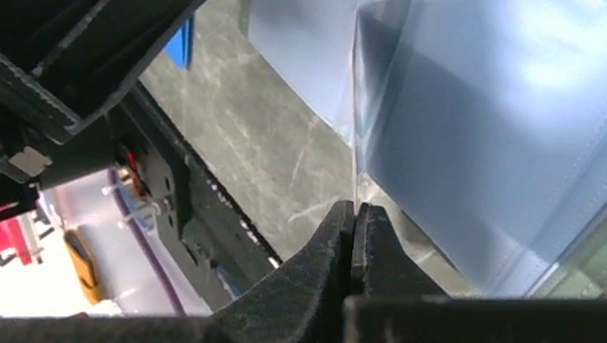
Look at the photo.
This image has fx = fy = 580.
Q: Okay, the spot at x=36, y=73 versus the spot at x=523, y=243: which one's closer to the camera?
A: the spot at x=523, y=243
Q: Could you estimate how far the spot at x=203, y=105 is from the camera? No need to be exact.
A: about 0.31 metres
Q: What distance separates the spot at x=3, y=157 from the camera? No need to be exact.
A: about 0.17 metres
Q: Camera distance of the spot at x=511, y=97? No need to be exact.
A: about 0.13 metres
